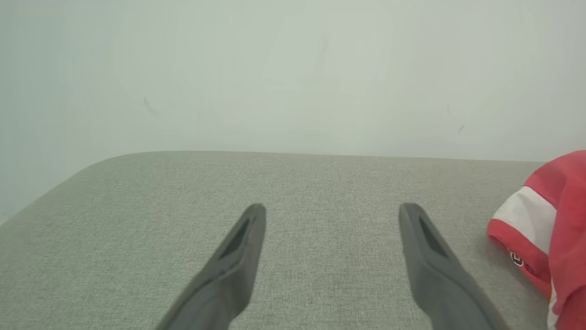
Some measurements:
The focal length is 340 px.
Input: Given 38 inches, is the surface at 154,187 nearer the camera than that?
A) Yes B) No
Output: A
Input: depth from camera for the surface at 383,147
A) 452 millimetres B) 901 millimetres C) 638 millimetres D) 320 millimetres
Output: C
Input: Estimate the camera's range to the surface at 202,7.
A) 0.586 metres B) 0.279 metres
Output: A
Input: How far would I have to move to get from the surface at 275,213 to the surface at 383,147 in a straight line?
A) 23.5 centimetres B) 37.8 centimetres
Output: B
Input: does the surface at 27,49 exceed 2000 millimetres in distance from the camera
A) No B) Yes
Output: A
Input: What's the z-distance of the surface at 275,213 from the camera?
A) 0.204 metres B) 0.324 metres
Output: B
